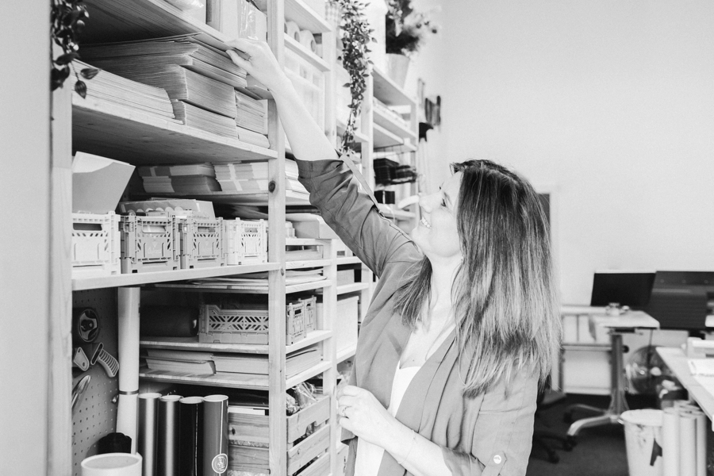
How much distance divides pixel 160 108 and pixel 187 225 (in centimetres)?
25

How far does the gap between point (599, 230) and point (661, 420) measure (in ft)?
8.90

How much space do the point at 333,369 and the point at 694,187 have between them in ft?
15.9

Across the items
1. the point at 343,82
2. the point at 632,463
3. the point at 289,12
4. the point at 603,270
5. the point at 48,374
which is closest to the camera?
the point at 48,374

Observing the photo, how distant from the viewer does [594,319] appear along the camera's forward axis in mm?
4621

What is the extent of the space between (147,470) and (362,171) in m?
1.67

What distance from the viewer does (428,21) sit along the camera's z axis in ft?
11.2

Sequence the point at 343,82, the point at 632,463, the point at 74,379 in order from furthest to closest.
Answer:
1. the point at 632,463
2. the point at 343,82
3. the point at 74,379

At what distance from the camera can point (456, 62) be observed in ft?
20.2

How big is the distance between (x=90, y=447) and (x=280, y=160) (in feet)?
2.73

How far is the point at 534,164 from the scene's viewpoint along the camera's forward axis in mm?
5887

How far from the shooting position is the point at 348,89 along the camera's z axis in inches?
95.1

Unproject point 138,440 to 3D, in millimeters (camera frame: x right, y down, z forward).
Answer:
(-516, 479, 1357)

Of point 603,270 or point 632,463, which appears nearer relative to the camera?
point 632,463

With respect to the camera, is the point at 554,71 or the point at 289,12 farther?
the point at 554,71

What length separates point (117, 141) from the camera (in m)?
1.24

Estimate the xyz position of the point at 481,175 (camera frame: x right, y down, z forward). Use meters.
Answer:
(0.30, -0.15, 1.37)

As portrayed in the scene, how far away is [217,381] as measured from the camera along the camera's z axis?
1560 millimetres

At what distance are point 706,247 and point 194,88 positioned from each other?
559cm

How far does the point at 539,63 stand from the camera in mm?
5910

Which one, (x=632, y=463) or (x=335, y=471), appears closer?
(x=335, y=471)

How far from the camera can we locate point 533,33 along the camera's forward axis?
19.4 ft

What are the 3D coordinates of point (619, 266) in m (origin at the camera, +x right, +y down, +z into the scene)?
(2.56, 0.28, 5.62)
